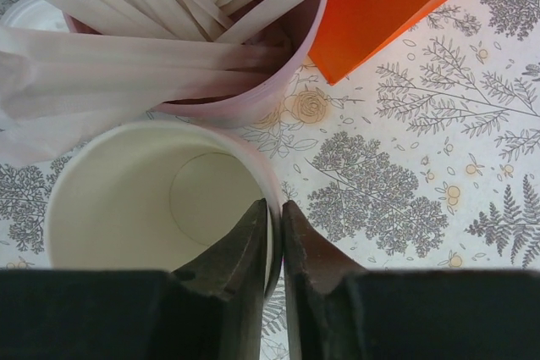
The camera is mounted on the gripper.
Prompt: The cup seen at [159, 186] is on the left or the right of the end effector?
Response: Left

Prompt: How far must the arm move sideways so the gripper is aligned with the lid?
Response: Left by 0.165 m

Prompt: Given the gripper's current pointing direction, how far ahead of the fingertips is the cup seen at [159, 186]?
Response: ~0.044 m

